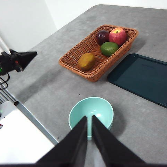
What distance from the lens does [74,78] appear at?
607 millimetres

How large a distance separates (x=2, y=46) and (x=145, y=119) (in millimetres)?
1362

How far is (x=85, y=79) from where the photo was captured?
58.3 centimetres

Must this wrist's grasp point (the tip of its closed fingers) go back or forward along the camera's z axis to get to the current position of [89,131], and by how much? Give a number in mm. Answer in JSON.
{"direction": "forward", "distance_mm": 294}

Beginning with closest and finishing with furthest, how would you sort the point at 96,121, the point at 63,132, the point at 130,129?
1. the point at 96,121
2. the point at 130,129
3. the point at 63,132

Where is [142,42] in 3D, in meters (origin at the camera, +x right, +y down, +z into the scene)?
(0.242, -0.169, 0.636)

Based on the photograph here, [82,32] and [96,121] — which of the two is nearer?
[96,121]

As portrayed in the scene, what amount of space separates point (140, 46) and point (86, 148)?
594 millimetres

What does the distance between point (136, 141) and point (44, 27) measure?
4.766 ft

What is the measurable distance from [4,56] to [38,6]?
3.748 ft

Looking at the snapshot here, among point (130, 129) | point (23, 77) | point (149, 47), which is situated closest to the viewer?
point (130, 129)

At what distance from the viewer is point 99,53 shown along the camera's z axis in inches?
25.67

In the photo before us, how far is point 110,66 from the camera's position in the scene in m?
0.57

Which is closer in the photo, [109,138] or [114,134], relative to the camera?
[109,138]

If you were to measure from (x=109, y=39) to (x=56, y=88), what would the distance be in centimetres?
28.3

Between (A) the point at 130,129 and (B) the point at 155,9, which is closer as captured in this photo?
(A) the point at 130,129

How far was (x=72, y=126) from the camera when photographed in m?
0.40

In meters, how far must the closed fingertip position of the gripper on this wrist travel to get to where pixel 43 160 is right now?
0.06

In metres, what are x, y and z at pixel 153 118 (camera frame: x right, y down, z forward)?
(0.183, 0.092, 0.409)

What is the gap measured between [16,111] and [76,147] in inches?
21.72

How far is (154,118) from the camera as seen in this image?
407mm

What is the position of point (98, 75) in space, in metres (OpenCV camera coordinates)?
(0.050, -0.028, 0.531)

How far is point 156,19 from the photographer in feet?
2.36

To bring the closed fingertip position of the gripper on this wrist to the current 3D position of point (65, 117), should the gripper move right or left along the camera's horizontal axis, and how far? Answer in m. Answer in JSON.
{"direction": "left", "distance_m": 0.060}

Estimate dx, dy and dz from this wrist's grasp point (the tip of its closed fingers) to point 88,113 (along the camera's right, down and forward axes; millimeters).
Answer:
(10, 59, 328)

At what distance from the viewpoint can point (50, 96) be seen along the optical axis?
57.3 cm

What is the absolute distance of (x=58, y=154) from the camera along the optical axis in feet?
0.24
